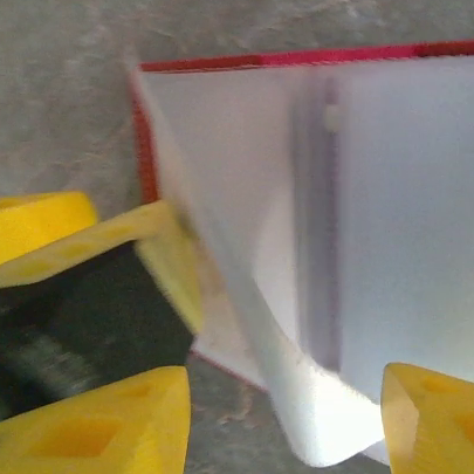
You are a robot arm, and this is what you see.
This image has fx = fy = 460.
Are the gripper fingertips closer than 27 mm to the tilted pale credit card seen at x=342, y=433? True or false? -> False.
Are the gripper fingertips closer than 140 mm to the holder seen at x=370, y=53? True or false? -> True.
